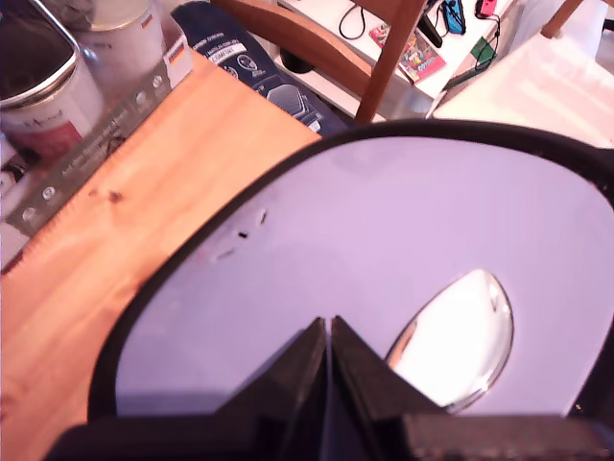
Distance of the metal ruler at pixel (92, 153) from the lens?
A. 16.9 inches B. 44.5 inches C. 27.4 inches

A

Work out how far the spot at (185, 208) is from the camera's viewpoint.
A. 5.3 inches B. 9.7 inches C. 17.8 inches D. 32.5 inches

C

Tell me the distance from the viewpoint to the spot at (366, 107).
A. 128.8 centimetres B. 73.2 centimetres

B

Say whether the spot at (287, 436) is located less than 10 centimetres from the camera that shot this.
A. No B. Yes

B

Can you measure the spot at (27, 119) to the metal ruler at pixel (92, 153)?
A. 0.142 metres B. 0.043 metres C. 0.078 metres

C

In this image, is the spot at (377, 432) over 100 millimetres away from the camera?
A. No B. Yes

A

